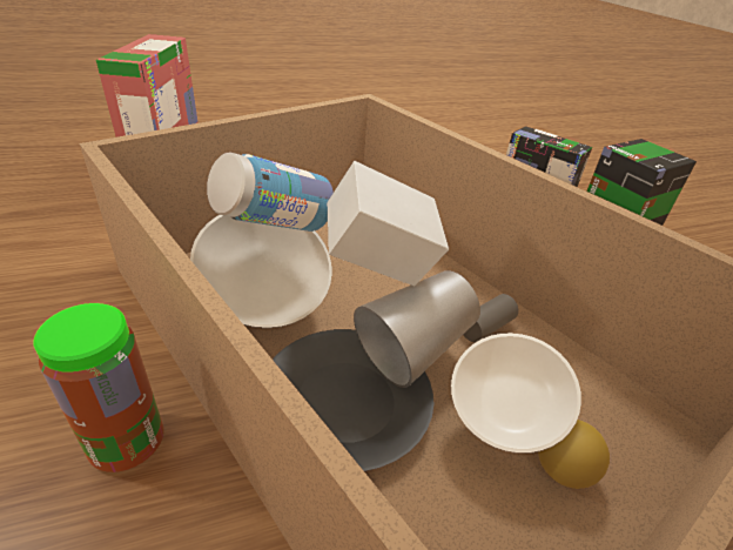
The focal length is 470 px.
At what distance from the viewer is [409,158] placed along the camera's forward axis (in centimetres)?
67.5

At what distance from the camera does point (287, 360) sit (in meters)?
0.484

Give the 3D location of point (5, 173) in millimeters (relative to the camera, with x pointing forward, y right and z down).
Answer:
(789, -603, -170)

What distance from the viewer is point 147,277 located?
0.455 meters

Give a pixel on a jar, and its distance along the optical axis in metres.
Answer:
[100, 384], 0.331 metres

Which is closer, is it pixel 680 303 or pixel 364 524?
pixel 364 524

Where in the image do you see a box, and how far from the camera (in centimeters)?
(384, 226), 40.9 centimeters

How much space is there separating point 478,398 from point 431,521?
113mm

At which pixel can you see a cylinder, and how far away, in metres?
(492, 317), 0.536 metres

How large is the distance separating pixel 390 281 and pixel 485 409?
240 mm

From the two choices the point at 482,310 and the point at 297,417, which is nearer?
the point at 297,417

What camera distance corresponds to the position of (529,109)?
1.266 meters

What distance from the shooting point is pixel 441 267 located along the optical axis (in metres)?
0.659

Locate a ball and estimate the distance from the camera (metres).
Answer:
(577, 457), 0.380 metres

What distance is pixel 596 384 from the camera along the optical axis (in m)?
0.507

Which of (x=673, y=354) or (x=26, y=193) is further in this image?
(x=26, y=193)

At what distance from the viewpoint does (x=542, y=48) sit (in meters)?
1.920

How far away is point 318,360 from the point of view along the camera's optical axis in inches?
19.56

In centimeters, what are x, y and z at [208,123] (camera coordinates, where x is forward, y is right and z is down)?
(57.4, -19.2, -18.3)

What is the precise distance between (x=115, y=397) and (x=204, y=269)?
19.1 centimetres

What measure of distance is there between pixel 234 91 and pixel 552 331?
1014 millimetres
